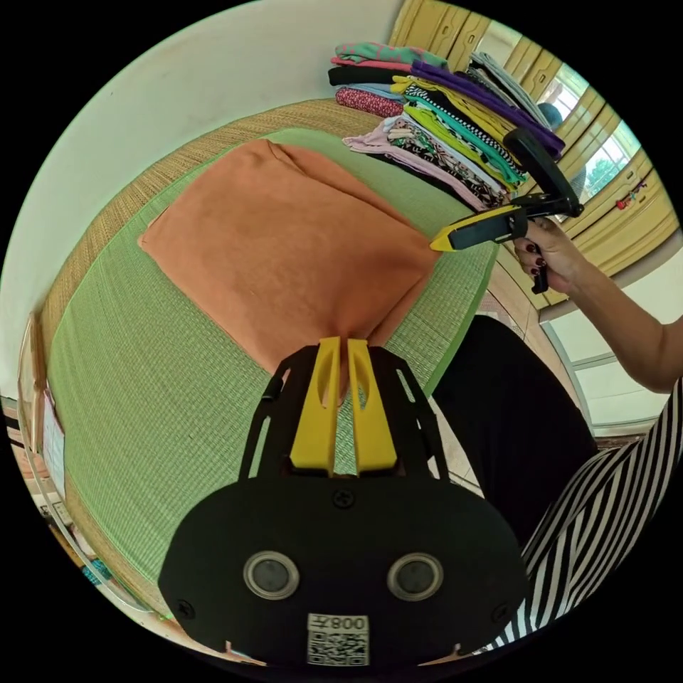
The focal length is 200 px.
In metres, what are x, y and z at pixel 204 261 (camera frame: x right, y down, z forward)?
(-0.187, -0.115, 0.211)

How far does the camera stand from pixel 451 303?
0.315 m

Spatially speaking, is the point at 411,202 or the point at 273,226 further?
the point at 411,202

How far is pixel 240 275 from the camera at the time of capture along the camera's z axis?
21.1cm

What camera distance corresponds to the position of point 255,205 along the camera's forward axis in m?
0.232

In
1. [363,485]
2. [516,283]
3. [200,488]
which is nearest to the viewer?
[363,485]

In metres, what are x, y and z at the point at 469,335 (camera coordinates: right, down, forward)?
(0.215, -0.023, 0.305)

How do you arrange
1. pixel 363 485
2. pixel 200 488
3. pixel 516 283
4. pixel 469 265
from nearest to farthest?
pixel 363 485 < pixel 200 488 < pixel 469 265 < pixel 516 283

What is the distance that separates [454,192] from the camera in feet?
1.311

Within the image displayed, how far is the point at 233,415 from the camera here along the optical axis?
0.796 feet

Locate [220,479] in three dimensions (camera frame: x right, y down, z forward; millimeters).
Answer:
(-179, 188, 217)

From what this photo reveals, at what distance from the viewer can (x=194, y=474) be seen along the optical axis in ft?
0.696

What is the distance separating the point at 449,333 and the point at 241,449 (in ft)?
1.169

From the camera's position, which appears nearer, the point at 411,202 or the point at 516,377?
the point at 516,377

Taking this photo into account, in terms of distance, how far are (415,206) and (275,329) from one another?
421 mm

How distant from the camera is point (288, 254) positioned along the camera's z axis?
217mm

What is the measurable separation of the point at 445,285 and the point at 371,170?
0.382m

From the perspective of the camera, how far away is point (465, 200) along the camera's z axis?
1.311 feet

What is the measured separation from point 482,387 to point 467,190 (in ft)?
1.688

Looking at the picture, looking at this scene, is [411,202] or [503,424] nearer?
[503,424]

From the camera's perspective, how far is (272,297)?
0.209m

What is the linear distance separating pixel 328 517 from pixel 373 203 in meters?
0.378

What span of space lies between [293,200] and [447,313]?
1.002ft
